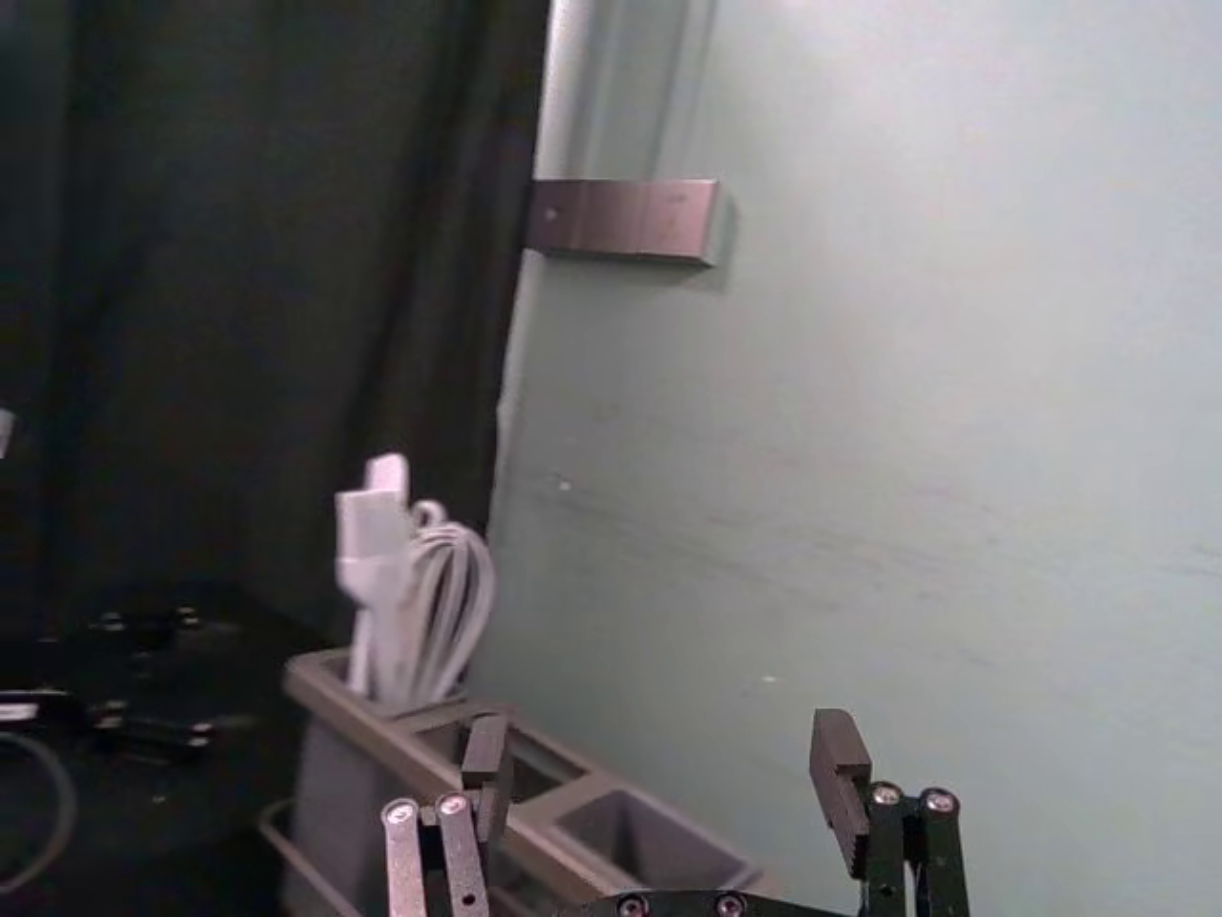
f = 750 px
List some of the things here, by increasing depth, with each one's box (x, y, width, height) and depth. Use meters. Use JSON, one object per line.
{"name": "gray plastic organizer", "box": [262, 650, 509, 267], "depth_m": 0.278}
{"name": "white cable", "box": [336, 457, 159, 259], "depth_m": 0.352}
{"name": "black curtain", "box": [13, 0, 535, 634], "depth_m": 0.828}

